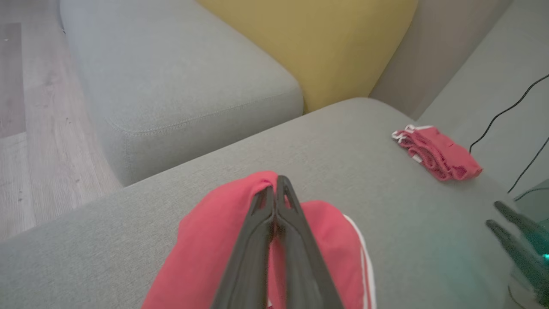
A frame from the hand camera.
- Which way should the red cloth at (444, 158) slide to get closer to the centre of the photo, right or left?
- left
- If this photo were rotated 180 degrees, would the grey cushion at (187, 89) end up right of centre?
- yes
